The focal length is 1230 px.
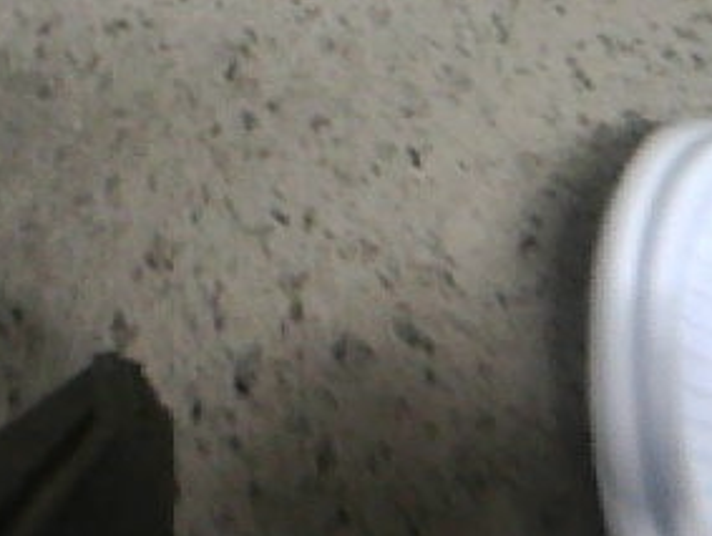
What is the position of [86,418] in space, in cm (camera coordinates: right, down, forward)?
(-2.1, 1.2, 10.2)

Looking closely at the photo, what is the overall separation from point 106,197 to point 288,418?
3.6 centimetres

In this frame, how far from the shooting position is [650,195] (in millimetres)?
157

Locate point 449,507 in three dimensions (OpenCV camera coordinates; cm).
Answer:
(1.2, 3.2, 16.5)

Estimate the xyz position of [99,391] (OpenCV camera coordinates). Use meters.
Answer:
(-0.021, 0.010, 0.106)

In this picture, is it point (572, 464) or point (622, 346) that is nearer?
point (622, 346)

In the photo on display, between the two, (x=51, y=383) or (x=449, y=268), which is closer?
(x=51, y=383)

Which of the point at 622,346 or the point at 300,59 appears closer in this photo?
the point at 622,346

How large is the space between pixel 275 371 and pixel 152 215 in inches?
0.99

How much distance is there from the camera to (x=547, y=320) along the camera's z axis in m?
0.176

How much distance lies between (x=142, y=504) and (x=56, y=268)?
0.052 meters

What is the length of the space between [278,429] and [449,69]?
58mm

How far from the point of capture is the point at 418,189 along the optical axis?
0.173 metres

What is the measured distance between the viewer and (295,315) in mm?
163

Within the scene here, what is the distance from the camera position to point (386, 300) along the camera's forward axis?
0.552ft

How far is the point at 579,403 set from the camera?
175 mm

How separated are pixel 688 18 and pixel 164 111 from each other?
0.089 meters

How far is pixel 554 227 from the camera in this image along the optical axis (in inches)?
7.08

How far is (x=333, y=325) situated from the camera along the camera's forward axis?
16.5 cm

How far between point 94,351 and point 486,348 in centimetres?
5.3

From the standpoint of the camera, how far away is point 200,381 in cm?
15.7
